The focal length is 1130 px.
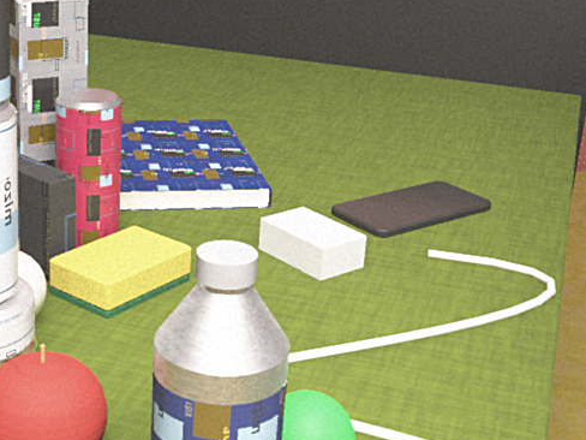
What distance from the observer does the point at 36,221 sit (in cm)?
86.7

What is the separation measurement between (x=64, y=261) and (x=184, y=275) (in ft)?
0.33

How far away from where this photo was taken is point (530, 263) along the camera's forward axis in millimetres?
986

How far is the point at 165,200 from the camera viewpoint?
103.6 centimetres

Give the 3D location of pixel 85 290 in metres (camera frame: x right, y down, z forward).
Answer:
(-0.154, 0.052, 0.830)

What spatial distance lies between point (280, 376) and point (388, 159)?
687mm

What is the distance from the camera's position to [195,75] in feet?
4.91

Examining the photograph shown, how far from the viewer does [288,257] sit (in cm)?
94.2

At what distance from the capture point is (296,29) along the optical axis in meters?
1.60

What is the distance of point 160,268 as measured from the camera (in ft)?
2.83

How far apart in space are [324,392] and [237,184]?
34.6cm

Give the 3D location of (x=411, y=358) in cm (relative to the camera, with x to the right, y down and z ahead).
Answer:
(8.3, 9.8, 80.9)

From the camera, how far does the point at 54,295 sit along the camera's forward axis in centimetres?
85.3

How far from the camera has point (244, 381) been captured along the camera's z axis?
54.4cm

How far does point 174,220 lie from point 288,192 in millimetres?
139

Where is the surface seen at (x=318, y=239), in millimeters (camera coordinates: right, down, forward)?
(21, 16, 923)
